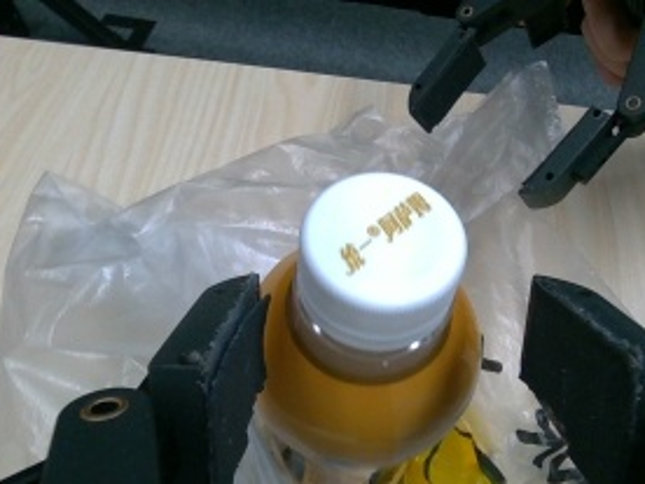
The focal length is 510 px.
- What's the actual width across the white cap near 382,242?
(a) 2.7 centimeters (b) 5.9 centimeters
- (a)
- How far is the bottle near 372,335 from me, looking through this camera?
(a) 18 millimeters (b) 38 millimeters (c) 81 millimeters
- (c)
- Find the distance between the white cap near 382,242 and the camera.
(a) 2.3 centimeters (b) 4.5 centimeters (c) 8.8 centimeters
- (c)
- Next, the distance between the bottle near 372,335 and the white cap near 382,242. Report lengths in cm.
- 1.7 centimeters.
